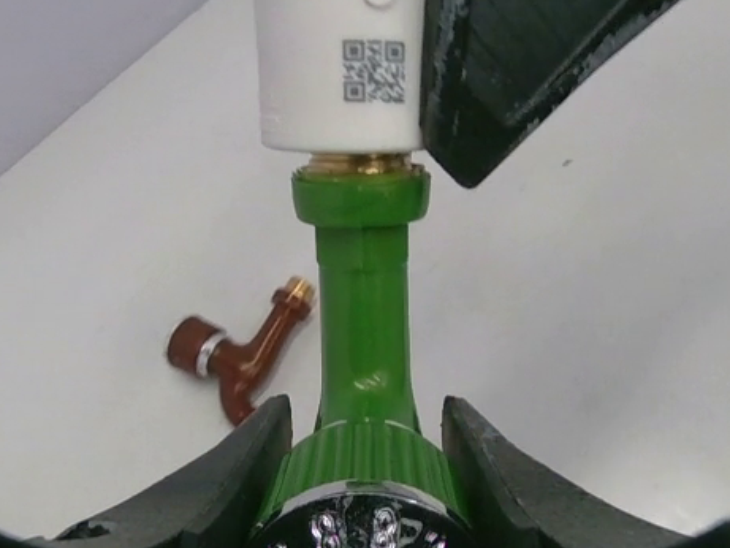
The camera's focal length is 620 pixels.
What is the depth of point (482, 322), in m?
0.386
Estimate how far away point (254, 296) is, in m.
0.443
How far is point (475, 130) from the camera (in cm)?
10.2
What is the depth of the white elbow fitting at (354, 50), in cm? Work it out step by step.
True span ≈ 2.7 cm
Opposite edges: (258, 50), (420, 50)
Span in the image = 420 - 258 = 162 px
Distance = focal length * true span / span in the image = 620 * 2.7 / 162 = 10.3 cm
